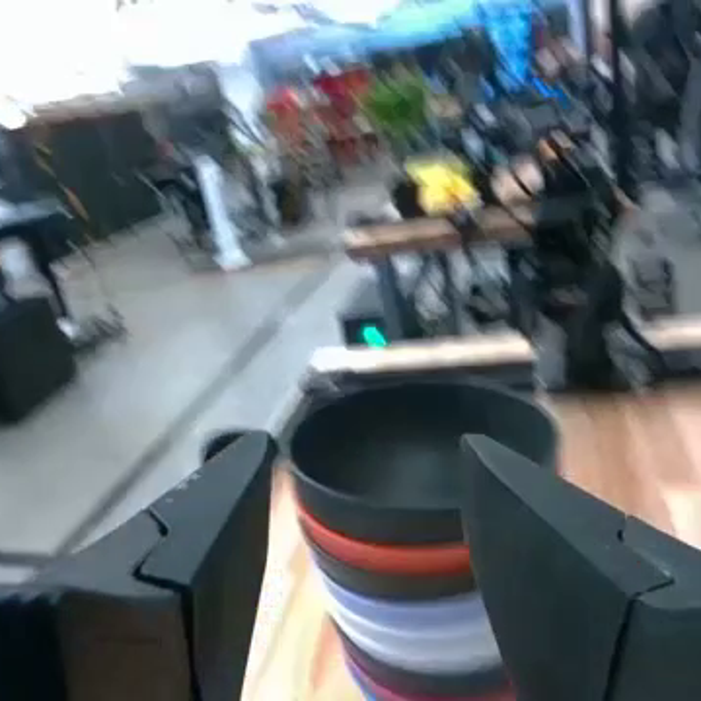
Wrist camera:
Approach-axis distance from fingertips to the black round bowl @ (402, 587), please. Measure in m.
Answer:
0.154 m
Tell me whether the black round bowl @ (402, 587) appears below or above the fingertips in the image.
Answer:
below
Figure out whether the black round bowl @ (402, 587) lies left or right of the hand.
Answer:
right
